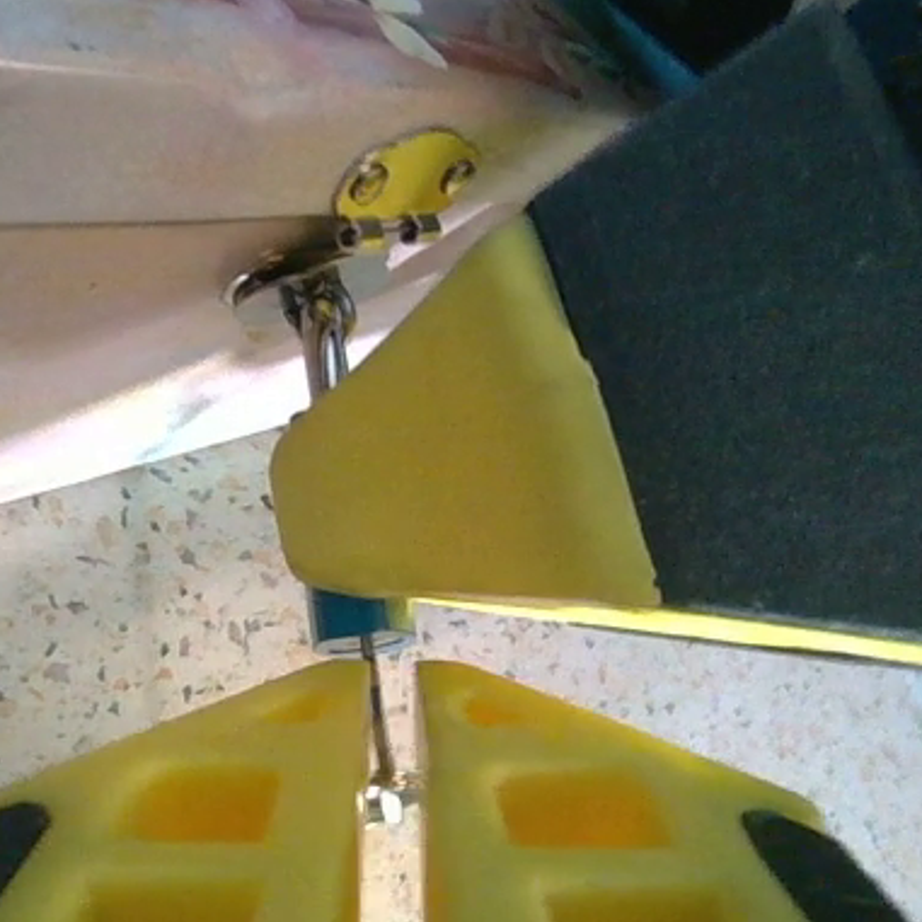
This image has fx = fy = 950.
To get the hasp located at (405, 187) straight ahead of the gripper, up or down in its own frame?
up
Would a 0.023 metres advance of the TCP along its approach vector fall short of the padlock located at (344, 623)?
no
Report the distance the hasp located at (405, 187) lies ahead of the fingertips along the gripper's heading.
42 millimetres
